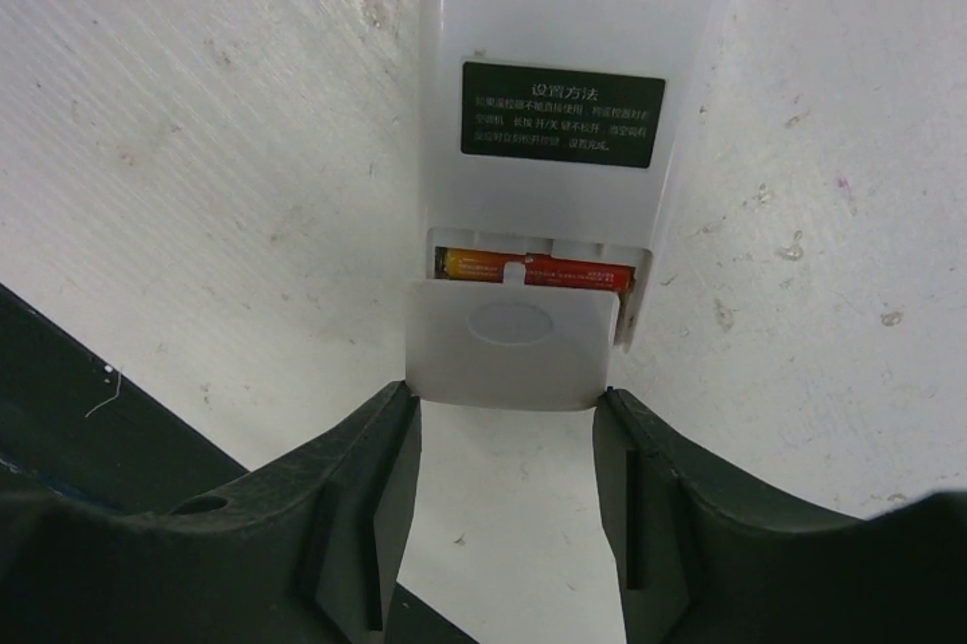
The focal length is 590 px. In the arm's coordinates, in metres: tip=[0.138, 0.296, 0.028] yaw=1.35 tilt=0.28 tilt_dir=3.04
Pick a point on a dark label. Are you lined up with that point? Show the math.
Dark label: at (552, 114)
Going straight down, the gripper lands at: (506, 392)
Error right in the image ~ 0.009 m
Error up in the image ~ 0.070 m
Image right, in the arm's axes = (cos(yaw), sin(yaw)) = (cos(1.35), sin(1.35)) = (0.219, 0.976)
Image up, in the arm's axes = (-sin(yaw), cos(yaw)) = (-0.976, 0.219)
Move = error right * image right + error up * image up = 0.009 * (0.219, 0.976) + 0.070 * (-0.976, 0.219) = (-0.066, 0.024) m
New position = tip + move = (0.138, 0.296) + (-0.066, 0.024) = (0.072, 0.320) m
Length of the move = sqrt((-0.066)**2 + 0.024**2) = 0.070 m
Lined up (within 0.02 m)? 0.070 >= 0.02, so no
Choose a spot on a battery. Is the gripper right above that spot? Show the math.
Battery: at (461, 264)
Going straight down, the gripper lands at: (506, 392)
Error right in the image ~ -0.010 m
Error up in the image ~ 0.036 m
Image right, in the arm's axes = (cos(yaw), sin(yaw)) = (cos(1.35), sin(1.35)) = (0.219, 0.976)
Image up, in the arm's axes = (-sin(yaw), cos(yaw)) = (-0.976, 0.219)
Move = error right * image right + error up * image up = -0.010 * (0.219, 0.976) + 0.036 * (-0.976, 0.219) = (-0.037, -0.002) m
New position = tip + move = (0.138, 0.296) + (-0.037, -0.002) = (0.101, 0.294) m
Length of the move = sqrt((-0.037)**2 + (-0.002)**2) = 0.037 m
Lined up (within 0.02 m)? 0.037 >= 0.02, so no
